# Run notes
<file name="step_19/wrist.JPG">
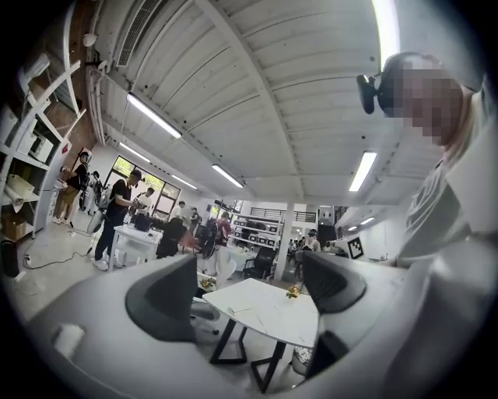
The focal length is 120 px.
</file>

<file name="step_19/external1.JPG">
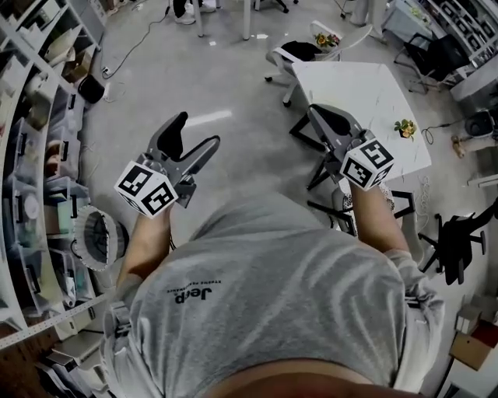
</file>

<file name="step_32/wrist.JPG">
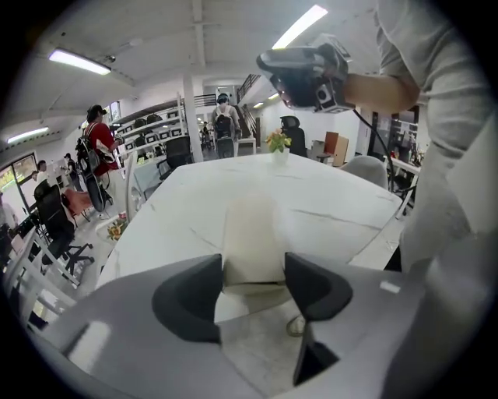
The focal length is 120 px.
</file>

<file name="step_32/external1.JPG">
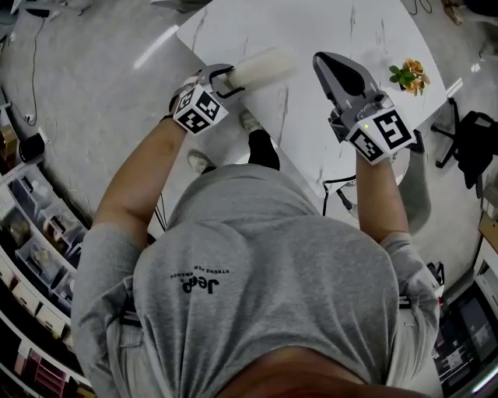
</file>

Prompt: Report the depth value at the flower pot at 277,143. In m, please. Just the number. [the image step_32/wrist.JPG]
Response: 0.45

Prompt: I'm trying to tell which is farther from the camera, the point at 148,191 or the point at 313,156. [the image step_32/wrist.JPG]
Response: point at 313,156

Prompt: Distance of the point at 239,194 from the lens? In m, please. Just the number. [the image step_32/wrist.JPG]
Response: 0.28

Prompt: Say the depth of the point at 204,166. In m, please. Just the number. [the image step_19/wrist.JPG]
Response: 3.60

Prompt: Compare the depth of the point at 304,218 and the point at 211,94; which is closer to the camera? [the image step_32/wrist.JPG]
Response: point at 304,218

